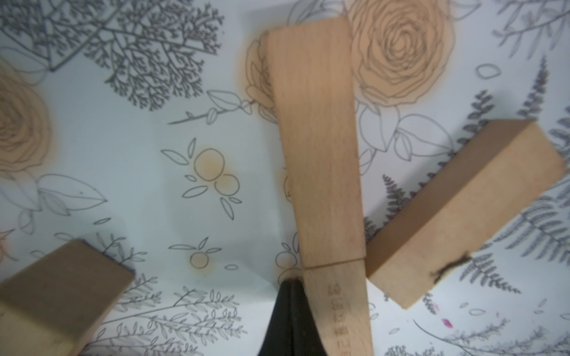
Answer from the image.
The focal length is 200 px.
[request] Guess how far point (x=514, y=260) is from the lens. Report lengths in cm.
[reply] 9.6
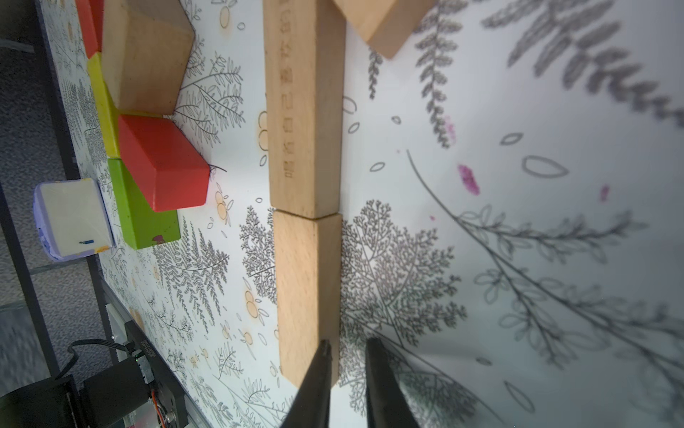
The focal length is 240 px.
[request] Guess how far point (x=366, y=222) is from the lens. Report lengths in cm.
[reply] 8.7
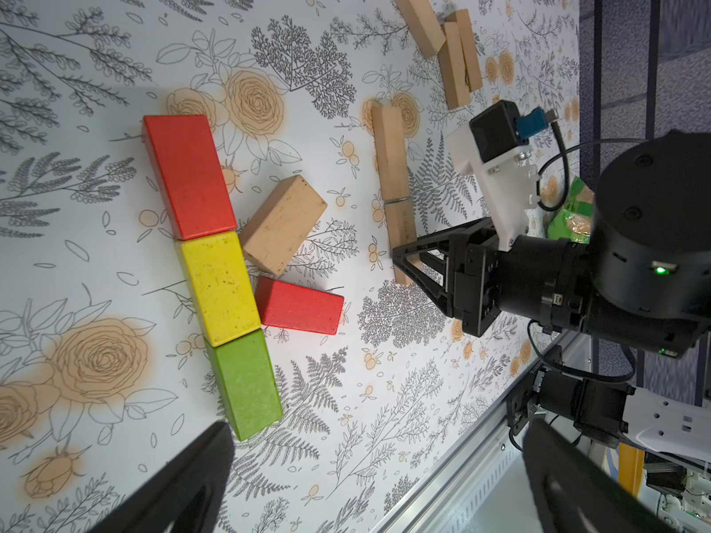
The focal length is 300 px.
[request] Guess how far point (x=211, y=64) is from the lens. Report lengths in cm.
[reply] 19.3
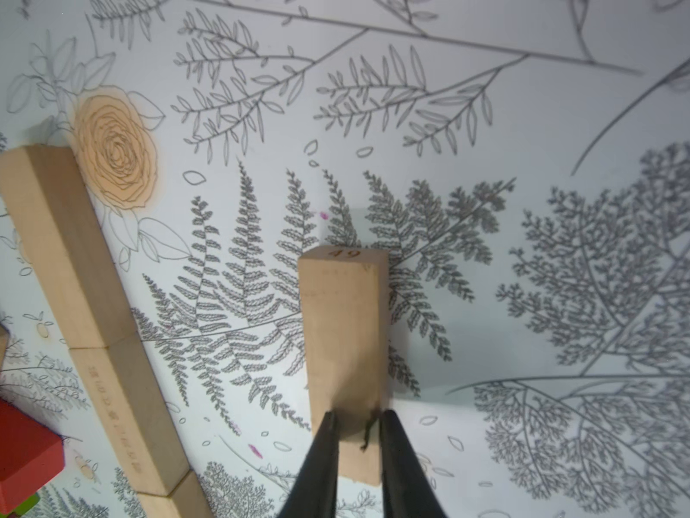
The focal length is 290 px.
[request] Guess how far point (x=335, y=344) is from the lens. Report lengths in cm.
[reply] 8.8
